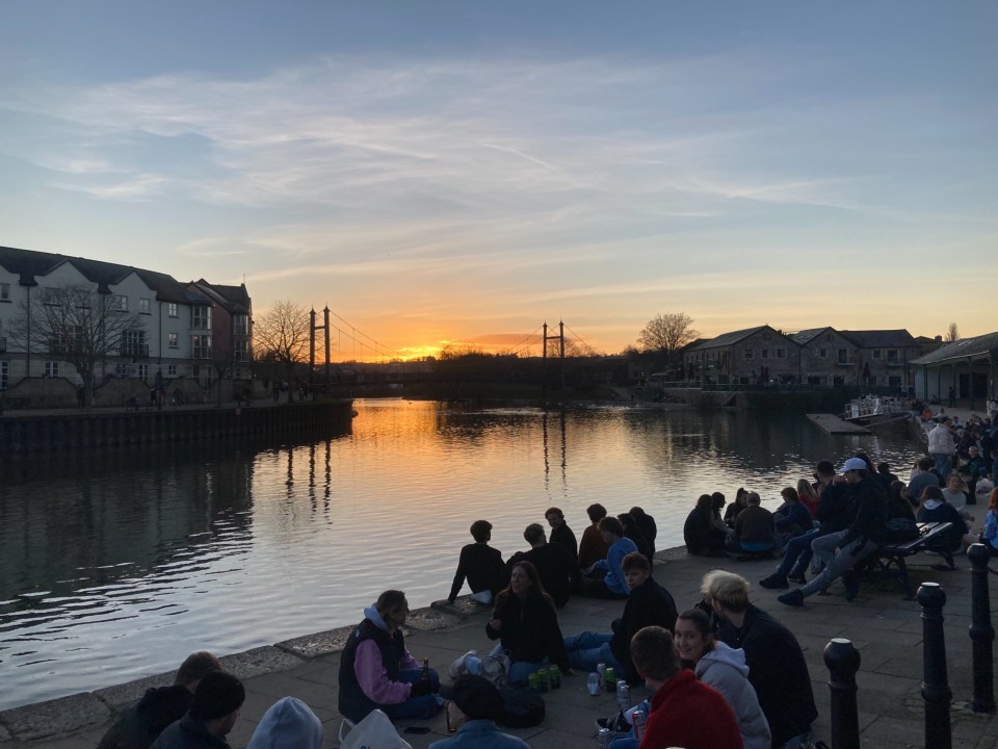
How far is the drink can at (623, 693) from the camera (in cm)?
617.2
